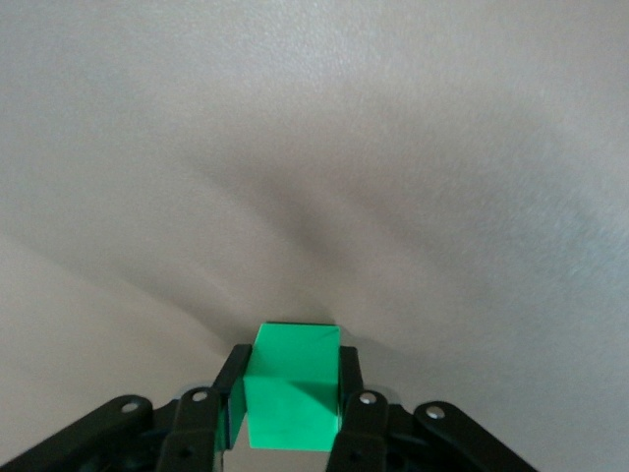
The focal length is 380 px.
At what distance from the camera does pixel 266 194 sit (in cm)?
13.9

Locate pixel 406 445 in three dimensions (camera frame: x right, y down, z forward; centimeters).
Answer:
(2.5, 5.7, 10.6)

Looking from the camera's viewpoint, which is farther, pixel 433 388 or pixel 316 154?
pixel 433 388

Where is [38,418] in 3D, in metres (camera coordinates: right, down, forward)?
(-0.146, 0.093, 0.198)

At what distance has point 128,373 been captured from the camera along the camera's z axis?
0.587 feet

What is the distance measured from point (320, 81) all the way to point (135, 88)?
0.215 feet

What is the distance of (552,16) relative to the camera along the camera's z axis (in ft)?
0.35

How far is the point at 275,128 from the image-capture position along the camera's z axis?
0.13 m

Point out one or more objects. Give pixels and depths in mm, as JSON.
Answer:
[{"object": "green cube", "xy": [292, 386], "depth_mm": 128}]

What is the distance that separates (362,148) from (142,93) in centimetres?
7.9

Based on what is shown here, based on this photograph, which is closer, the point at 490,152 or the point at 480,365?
the point at 490,152

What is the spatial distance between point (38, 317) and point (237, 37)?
0.15 meters

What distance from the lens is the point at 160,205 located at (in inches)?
5.77

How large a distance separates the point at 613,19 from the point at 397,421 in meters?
0.13

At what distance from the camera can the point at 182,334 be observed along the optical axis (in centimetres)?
16.7

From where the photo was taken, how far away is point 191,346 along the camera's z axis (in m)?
0.17

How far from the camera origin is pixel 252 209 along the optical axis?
0.465 feet

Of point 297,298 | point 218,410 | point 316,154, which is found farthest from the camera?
point 297,298
